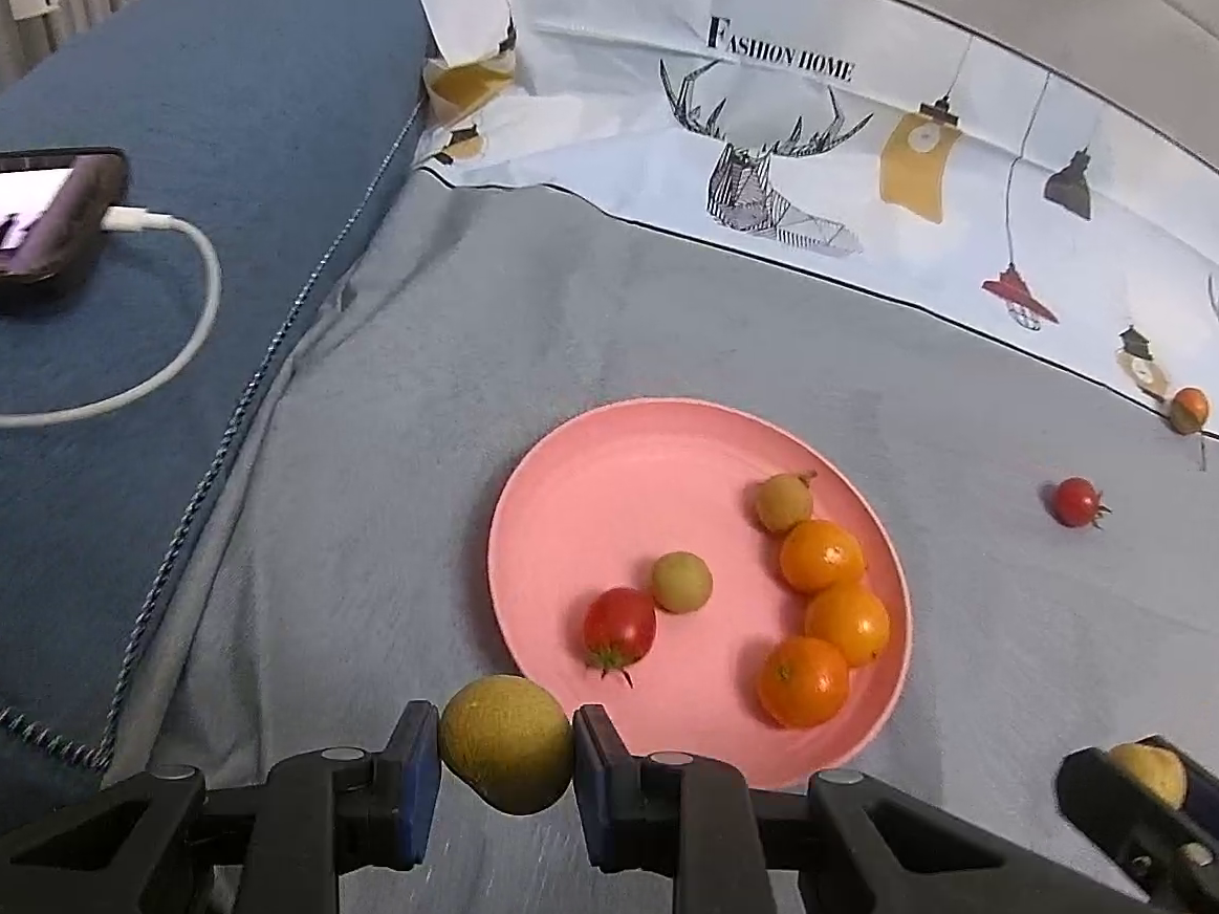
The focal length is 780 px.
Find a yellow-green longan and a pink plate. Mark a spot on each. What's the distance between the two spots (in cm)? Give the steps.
Yellow-green longan: pixel (507, 742), depth ≈ 13.0 cm
Pink plate: pixel (584, 503), depth ≈ 35.6 cm
Gap in the image plane ≈ 6.0 cm
Depth gap = 35.6 - 13.0 = 22.6 cm
Total distance = √(gap in the image plane² + depth gap²) = √(6.0² + 22.6²) = 23.4 cm
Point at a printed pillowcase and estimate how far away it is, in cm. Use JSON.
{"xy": [896, 146], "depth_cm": 53.5}
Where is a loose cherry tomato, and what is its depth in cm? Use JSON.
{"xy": [1074, 500], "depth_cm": 38.5}
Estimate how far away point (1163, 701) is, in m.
0.329
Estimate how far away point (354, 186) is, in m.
0.415
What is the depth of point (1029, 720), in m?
0.321
